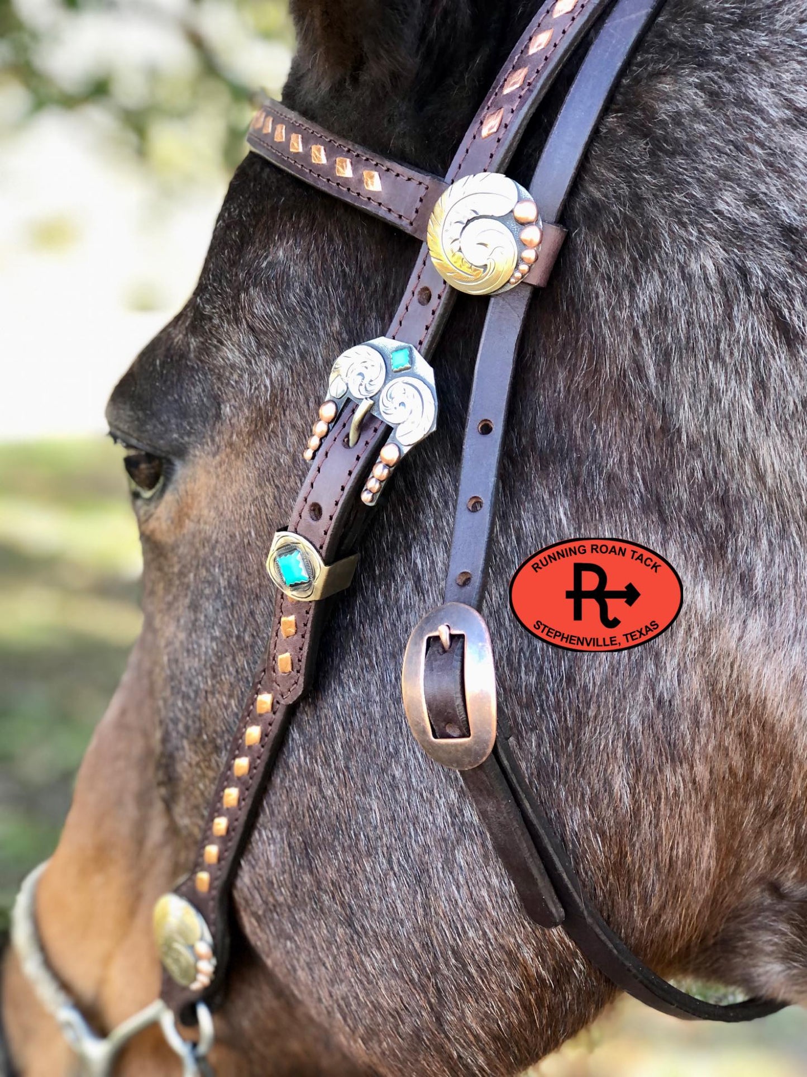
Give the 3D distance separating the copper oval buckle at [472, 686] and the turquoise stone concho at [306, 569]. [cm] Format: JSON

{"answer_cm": 7.1}

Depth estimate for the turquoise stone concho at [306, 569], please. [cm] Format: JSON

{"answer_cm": 50.5}

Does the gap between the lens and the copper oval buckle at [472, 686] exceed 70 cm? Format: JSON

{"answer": false}

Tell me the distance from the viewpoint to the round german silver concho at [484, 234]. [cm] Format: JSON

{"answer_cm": 47.5}

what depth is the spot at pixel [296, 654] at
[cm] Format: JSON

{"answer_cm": 52.0}

